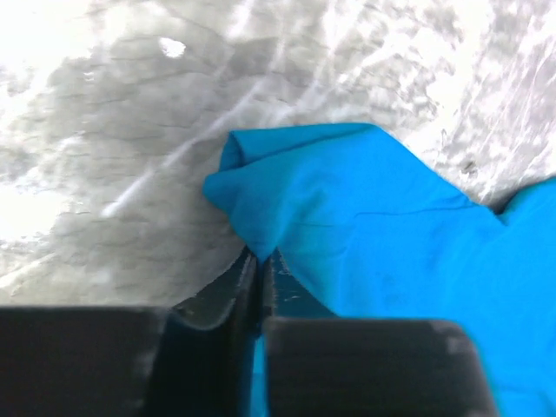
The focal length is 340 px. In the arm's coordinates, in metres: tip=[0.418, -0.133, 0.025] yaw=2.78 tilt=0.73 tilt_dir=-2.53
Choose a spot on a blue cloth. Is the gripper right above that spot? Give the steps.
Blue cloth: pixel (380, 238)
Spot straight below the gripper: (255, 244)
Error right in the image ≈ 0.072 m
Error up in the image ≈ -0.008 m
Image right, in the arm's axes = (cos(yaw), sin(yaw)) = (cos(2.78), sin(2.78)) = (-0.935, 0.354)
Image up, in the arm's axes = (-sin(yaw), cos(yaw)) = (-0.354, -0.935)
Move = error right × image right + error up × image up = 0.072 × (-0.935, 0.354) + (-0.008) × (-0.354, -0.935) = (-0.064, 0.033) m
Goal = tip + move = (0.418, -0.133) + (-0.064, 0.033) = (0.354, -0.100) m
Length of the move = √((-0.064)² + 0.033²) = 0.072 m
Lined up (within 0.02 m)? 0.072 ≥ 0.02, so no
